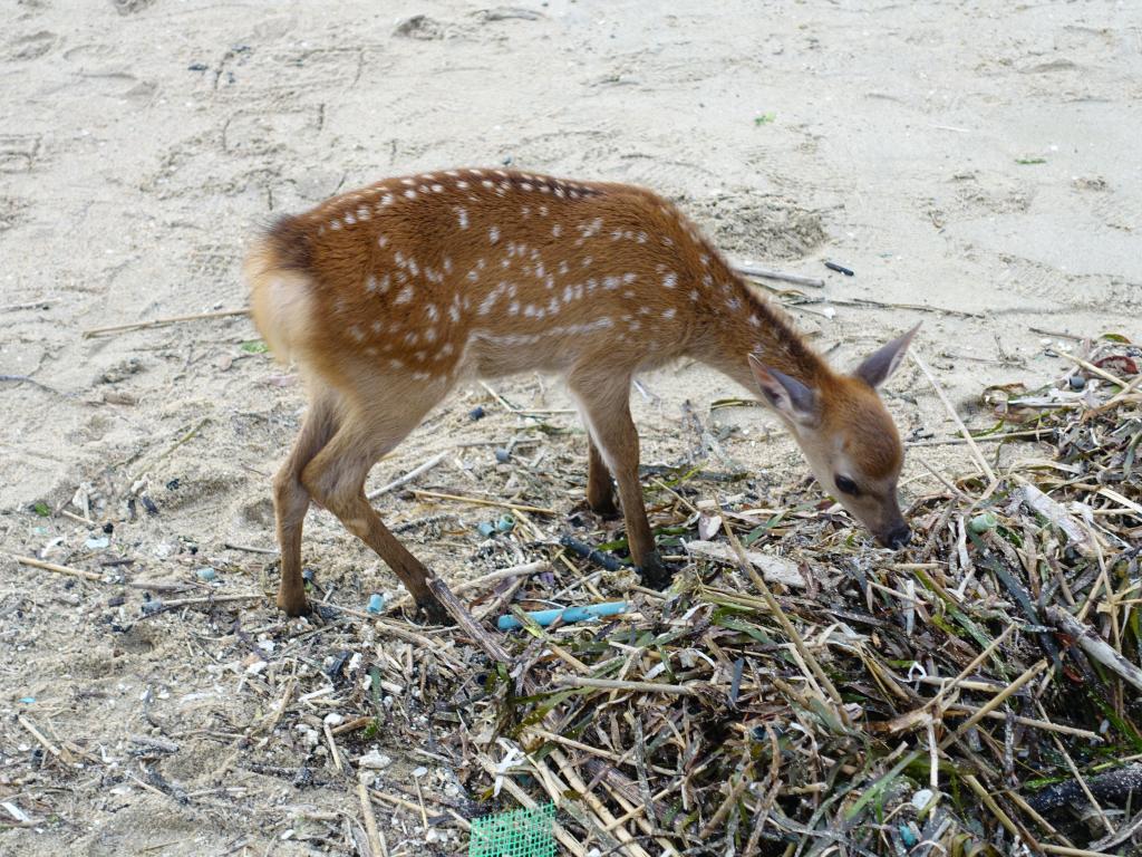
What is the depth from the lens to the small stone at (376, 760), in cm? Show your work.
Opposite edges: (358, 761), (391, 761)
Physical span parallel to the image plane ~ 10.3 cm
Span in the image = 391 - 358 = 33 px
Focal length ~ 1230 px
Distance from the camera = focal length * physical span / span in the image = 1230 * 10.3 / 33 = 383.9 cm
